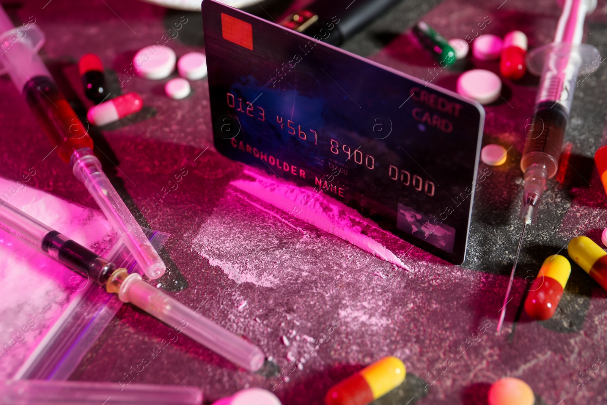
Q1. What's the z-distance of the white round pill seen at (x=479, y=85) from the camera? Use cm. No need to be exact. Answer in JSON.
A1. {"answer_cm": 29}

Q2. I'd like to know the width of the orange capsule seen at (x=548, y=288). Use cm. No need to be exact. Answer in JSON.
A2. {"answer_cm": 1}

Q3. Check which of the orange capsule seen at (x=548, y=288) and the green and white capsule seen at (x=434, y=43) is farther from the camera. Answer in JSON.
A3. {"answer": "green and white capsule"}

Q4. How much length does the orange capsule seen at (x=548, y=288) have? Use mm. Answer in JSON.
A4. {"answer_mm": 20}

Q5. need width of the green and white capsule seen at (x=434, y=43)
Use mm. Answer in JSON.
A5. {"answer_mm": 8}

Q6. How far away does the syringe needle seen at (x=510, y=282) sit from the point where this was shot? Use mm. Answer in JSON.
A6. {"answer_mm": 230}

